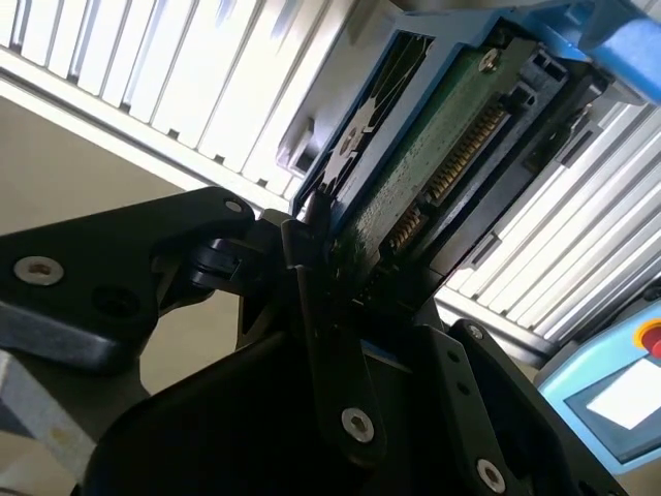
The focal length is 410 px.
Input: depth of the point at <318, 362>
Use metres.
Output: 0.075 metres
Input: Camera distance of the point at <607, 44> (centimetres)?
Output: 7.0 centimetres
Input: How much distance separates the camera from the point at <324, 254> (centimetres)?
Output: 12.3 centimetres
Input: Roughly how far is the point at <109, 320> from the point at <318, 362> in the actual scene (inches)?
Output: 1.4 inches
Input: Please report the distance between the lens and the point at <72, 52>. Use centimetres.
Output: 30.1 centimetres
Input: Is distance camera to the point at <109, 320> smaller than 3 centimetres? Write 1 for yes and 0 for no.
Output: 0
